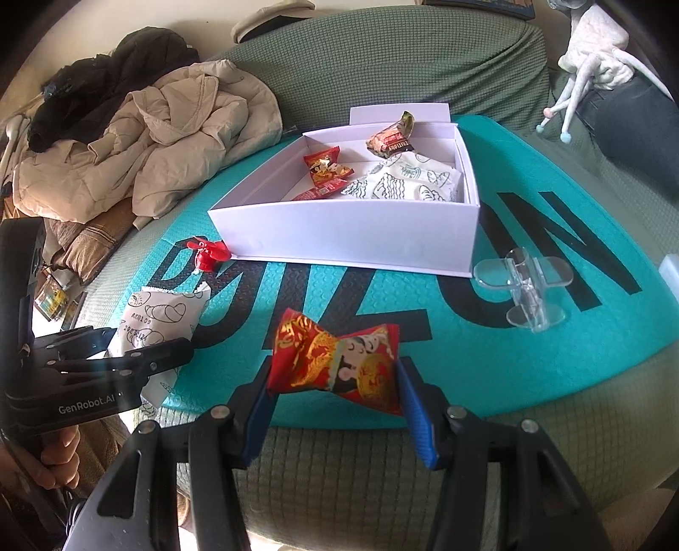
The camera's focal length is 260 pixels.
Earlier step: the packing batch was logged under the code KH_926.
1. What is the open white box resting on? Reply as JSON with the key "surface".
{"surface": "a teal mat with large dark letters"}
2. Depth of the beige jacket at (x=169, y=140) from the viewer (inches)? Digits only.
16.3
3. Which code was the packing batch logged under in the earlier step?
The packing batch was logged under the code KH_926.
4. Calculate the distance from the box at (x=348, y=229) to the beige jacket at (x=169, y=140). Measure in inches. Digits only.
21.0
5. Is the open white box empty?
No, there are some packets inside it.
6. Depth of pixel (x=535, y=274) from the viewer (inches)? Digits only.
5.4
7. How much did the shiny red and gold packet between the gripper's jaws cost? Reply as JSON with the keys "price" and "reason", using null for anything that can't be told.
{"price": null, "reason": "The photo doesn't show what the packet cost."}
